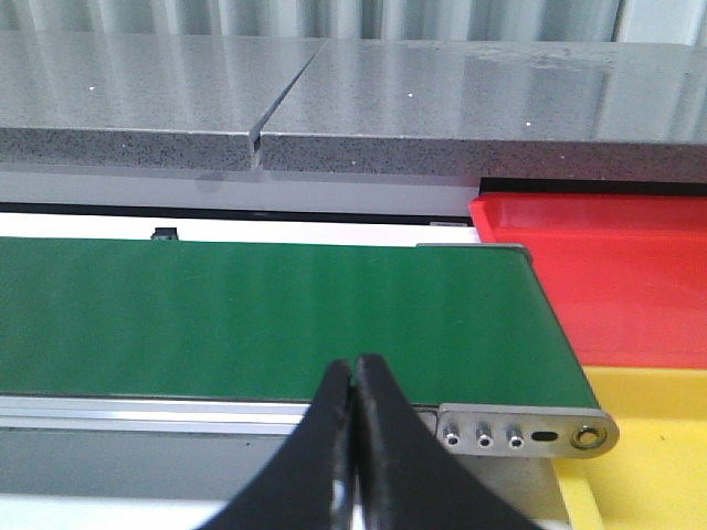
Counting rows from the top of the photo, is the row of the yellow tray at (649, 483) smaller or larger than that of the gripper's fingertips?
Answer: larger
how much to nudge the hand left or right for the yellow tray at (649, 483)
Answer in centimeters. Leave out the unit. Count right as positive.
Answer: +15.5
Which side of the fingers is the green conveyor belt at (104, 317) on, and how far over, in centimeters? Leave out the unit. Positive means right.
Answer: -14.2
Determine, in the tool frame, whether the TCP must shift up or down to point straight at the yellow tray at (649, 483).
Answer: down
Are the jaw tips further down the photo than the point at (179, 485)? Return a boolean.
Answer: false
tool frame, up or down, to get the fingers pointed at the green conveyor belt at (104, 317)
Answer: down
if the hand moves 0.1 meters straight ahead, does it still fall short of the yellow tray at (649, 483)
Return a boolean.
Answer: true
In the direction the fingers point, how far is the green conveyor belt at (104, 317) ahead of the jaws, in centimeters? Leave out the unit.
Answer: 17.6
